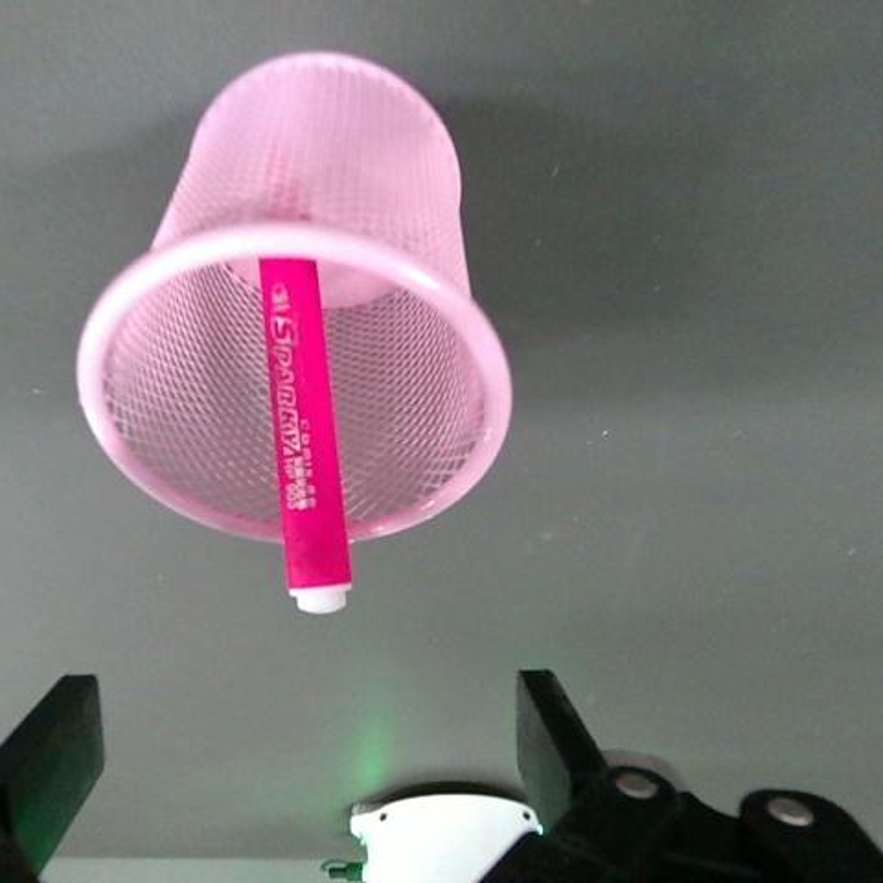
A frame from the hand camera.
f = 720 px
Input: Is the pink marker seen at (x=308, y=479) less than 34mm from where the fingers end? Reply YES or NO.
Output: NO
